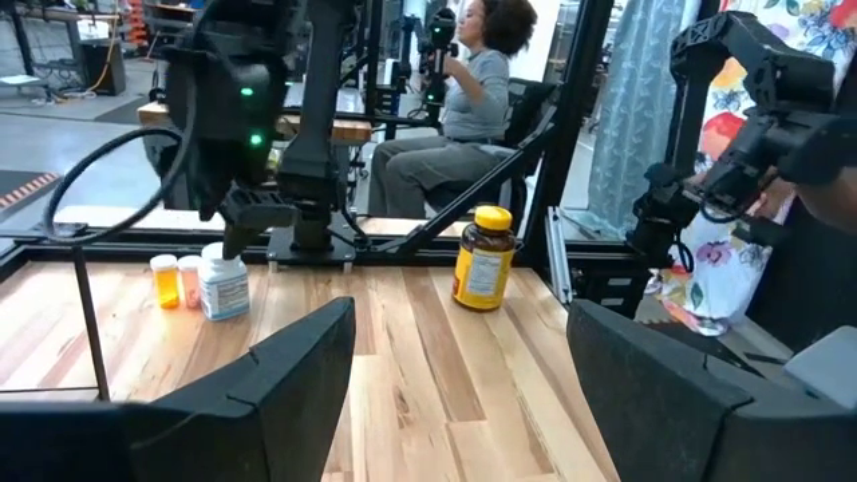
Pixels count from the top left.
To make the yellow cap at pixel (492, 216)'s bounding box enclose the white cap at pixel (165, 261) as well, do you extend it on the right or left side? Left.
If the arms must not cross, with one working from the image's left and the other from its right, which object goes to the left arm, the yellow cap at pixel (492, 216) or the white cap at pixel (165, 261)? The white cap.
